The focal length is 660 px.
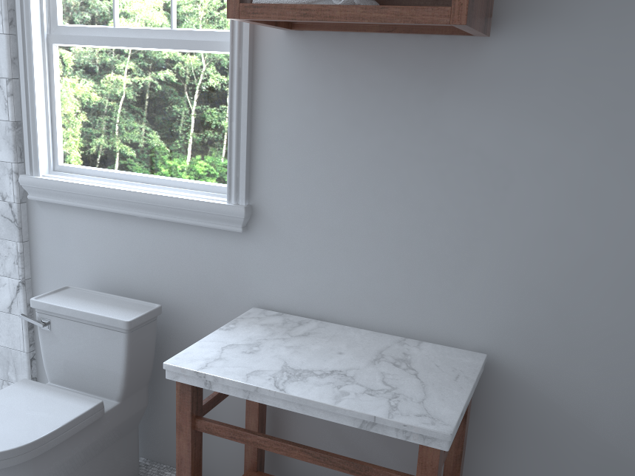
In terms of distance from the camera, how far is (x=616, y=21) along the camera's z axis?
1.73m

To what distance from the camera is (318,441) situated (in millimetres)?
2364

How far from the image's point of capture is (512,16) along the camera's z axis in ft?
6.00

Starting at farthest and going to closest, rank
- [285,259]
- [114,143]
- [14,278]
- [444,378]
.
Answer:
1. [114,143]
2. [14,278]
3. [285,259]
4. [444,378]

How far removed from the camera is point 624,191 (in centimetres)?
180

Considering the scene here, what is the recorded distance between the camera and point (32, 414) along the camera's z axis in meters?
2.13

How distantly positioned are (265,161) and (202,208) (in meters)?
0.28

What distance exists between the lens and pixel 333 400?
5.55 feet

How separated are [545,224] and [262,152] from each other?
3.08ft

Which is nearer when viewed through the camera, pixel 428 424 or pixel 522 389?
pixel 428 424

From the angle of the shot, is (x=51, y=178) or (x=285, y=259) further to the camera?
(x=51, y=178)

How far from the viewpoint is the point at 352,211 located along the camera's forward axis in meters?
2.13

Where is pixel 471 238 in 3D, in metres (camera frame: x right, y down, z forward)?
(0.47, 0.00, 2.00)

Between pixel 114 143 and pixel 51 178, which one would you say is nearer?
pixel 51 178

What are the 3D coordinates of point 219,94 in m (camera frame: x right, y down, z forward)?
(-2.08, -3.06, 14.06)

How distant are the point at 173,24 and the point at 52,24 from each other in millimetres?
544

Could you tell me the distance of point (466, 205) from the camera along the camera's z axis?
198cm

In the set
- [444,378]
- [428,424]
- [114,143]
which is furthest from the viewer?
[114,143]

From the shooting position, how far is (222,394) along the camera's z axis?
208 centimetres

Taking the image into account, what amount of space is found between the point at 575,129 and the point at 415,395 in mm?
857

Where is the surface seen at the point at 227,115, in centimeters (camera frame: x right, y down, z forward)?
(-192, -261, 1408)

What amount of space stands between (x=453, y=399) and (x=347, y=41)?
1109 millimetres

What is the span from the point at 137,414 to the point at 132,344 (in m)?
0.34
